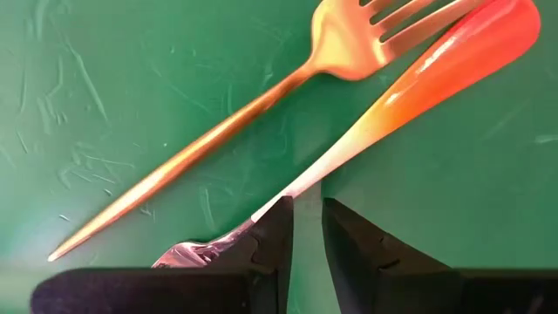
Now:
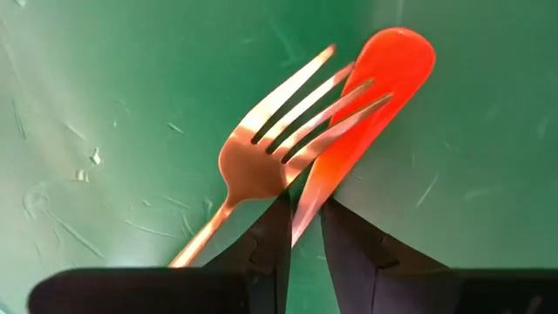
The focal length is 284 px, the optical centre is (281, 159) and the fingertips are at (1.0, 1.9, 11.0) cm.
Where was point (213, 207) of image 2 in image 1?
[273, 78]
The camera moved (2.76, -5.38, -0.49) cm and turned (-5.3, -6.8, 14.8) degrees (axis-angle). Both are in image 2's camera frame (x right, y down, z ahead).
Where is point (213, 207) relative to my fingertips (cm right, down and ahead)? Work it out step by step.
Match in image 1: (273, 78)
Lens distortion: small
Without the rotation = (273, 78) rotated by (5.3, 6.8, -14.8) degrees = (282, 50)
Shift in y = 50 − 207 = -157 px
Pixels from centre = 50 − 159 = -109 px
Depth = (focal length × move down − pixels from centre × move ahead) ÷ shift = (284 × (-5.38) − (-109) × (-0.49)) ÷ (-157) = (-1527.92 − 53.41) ÷ (-157) = -1581.33 ÷ (-157) = 10.1 cm
Right of the camera = (x − centre x) × depth ÷ focal length = (213 − 281) × 10.1 ÷ 284 = -2.4 cm
Down from the camera = (y − centre y) × depth ÷ focal length = (207 − 159) × 10.1 ÷ 284 = 1.7 cm
From the fingertips = (right, down, depth) − fingertips = (-2.4, 1.7, 10.1) − (1.0, 1.9, 11.0) = (-3.4, -0.2, -0.9) cm
If I closed now, would that point be between the fingertips? maybe
